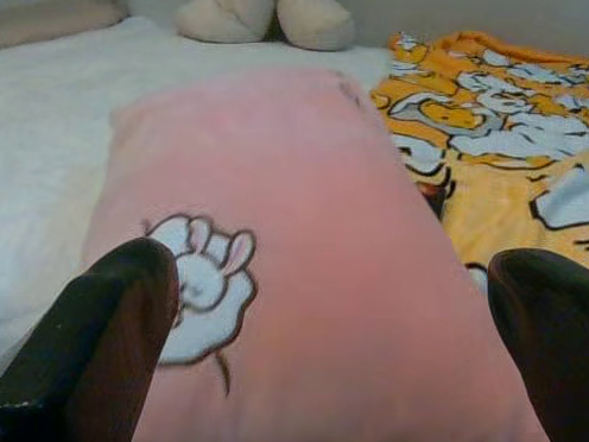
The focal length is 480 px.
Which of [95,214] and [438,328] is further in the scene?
[95,214]

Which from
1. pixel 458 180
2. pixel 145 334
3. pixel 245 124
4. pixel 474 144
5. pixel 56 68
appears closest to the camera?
pixel 145 334

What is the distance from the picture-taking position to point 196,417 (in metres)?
0.194

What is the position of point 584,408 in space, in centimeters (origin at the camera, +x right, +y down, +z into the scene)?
(4.4, 2.8, 7.4)

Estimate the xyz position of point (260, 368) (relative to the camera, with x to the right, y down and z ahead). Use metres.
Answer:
(-0.014, 0.062, 0.204)

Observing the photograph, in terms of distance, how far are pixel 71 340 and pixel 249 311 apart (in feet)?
0.507

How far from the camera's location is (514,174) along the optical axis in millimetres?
539

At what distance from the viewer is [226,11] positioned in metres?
1.268

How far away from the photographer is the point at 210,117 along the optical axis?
34.2cm

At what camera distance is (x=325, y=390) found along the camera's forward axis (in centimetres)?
20.4

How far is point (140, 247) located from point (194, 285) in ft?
0.441

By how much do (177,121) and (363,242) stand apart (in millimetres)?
172

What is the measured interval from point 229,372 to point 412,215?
0.454 ft

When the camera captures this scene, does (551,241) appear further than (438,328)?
Yes

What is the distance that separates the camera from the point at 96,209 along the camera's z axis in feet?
1.011

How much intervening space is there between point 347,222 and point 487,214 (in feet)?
0.779

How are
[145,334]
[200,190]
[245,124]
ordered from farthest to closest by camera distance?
[245,124]
[200,190]
[145,334]

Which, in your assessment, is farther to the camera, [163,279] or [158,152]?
[158,152]

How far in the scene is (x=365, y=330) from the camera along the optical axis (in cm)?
21.8

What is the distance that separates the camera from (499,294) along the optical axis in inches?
3.95

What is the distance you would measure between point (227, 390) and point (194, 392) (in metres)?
0.013

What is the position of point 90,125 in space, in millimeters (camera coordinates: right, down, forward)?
(-279, -130, 668)

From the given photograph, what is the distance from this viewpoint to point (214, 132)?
325 millimetres
